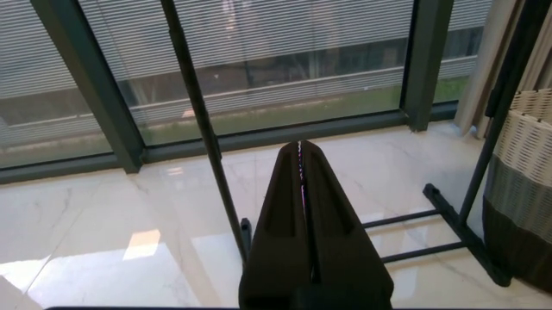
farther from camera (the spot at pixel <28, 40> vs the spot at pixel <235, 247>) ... the spot at pixel <28, 40>
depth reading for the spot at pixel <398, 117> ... 1.6 m
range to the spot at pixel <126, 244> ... 1.1 m
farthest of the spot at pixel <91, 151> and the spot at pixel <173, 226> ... the spot at pixel <91, 151>
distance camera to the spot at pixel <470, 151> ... 1.3 m
